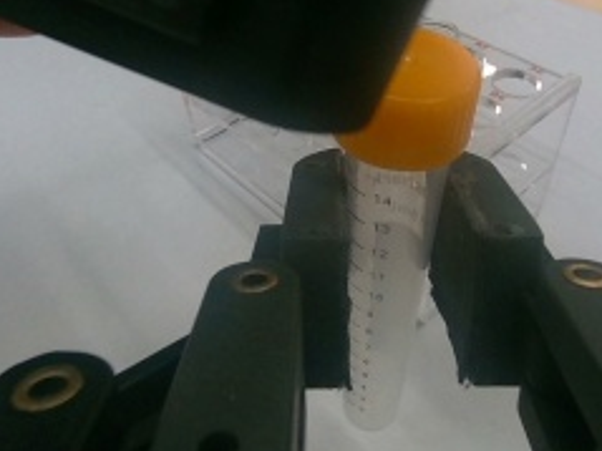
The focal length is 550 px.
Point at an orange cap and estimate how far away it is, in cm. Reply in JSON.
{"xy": [419, 99], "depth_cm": 6.1}
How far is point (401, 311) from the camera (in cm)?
9.6
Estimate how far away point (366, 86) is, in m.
0.054
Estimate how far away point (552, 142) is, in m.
0.268
